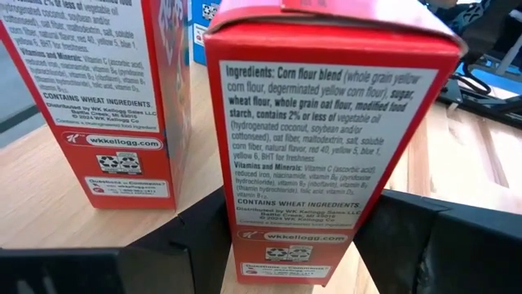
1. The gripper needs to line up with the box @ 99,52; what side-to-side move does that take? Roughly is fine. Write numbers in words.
Left six centimetres.
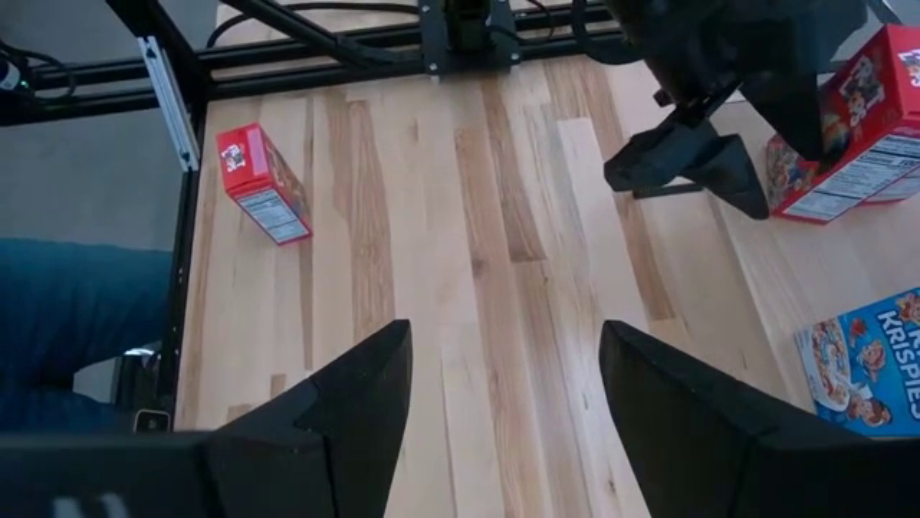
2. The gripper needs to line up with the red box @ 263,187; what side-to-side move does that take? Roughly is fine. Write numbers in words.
Left twenty centimetres.
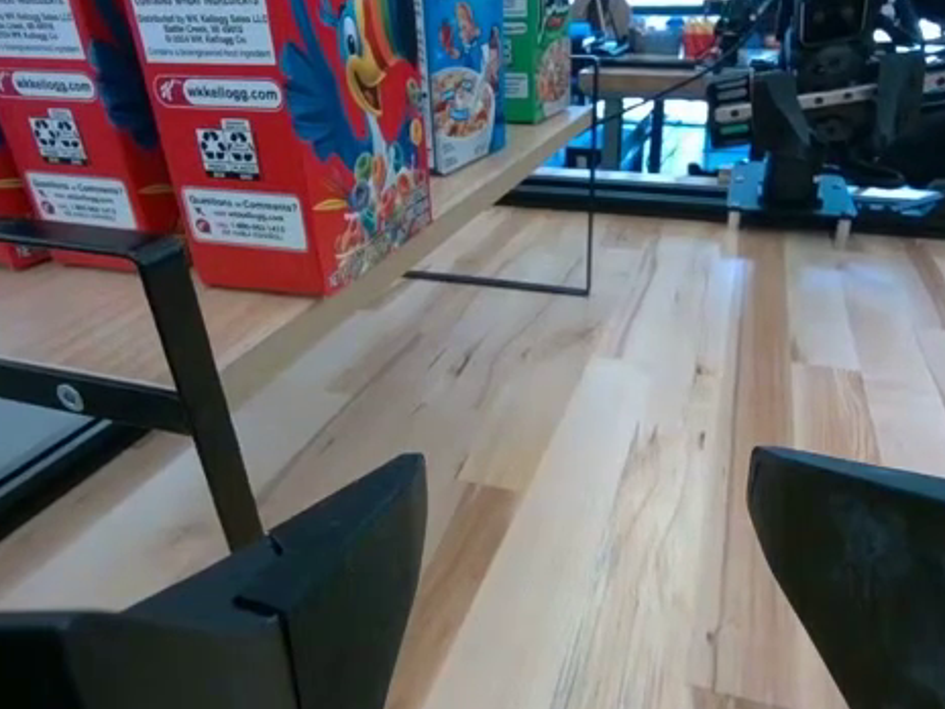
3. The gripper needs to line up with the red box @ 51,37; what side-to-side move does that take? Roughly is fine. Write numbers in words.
Left thirteen centimetres.
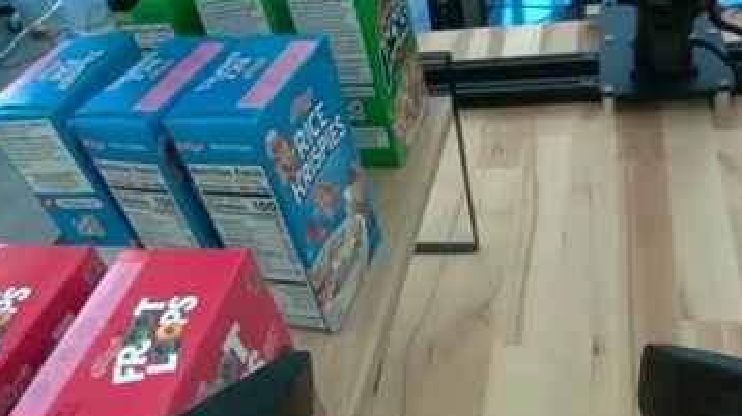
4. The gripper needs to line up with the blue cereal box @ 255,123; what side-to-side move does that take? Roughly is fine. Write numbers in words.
Left seven centimetres.
